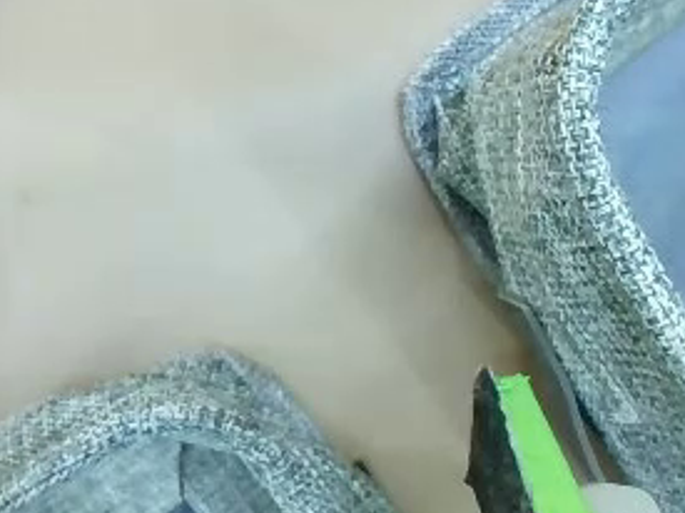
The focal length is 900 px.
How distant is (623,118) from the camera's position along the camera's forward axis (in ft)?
0.801

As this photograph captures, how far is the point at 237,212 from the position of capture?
0.249 metres

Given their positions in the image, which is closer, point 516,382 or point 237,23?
point 516,382

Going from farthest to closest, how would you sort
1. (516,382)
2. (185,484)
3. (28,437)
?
(185,484), (28,437), (516,382)

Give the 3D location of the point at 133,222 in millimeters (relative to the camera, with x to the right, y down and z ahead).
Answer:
(-58, -9, 249)

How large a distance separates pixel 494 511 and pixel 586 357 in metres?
0.052

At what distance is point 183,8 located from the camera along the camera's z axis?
24.9cm

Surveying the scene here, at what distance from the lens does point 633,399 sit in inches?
6.52

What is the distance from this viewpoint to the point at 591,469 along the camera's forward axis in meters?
0.241

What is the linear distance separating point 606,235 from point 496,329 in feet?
0.393

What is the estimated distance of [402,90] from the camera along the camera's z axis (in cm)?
25.1

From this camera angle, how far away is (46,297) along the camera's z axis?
0.813ft

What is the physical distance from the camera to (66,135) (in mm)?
249

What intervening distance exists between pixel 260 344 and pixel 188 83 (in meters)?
0.076

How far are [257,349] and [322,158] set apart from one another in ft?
0.184

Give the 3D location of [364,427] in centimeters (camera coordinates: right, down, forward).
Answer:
(0.7, 4.7, 24.9)

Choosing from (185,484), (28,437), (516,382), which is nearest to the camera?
(516,382)

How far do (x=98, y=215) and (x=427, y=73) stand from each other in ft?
0.331

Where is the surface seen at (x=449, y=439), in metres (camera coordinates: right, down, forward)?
(0.031, 0.051, 0.250)

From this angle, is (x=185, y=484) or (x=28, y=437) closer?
(x=28, y=437)

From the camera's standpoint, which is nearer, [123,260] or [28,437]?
[28,437]

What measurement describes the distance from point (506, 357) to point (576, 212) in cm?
11.9

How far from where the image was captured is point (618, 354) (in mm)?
157
